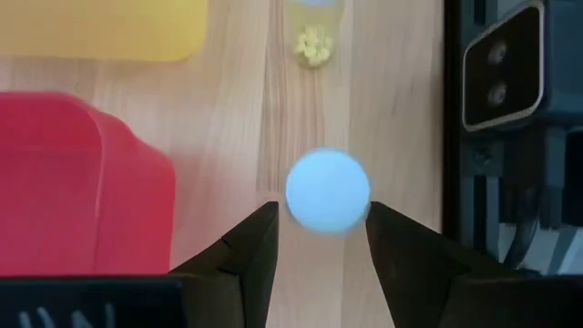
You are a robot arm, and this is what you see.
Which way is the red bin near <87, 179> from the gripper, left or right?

Confirmed: left.

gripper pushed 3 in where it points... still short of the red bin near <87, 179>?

No.

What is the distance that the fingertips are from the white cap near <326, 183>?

approx 1.7 cm

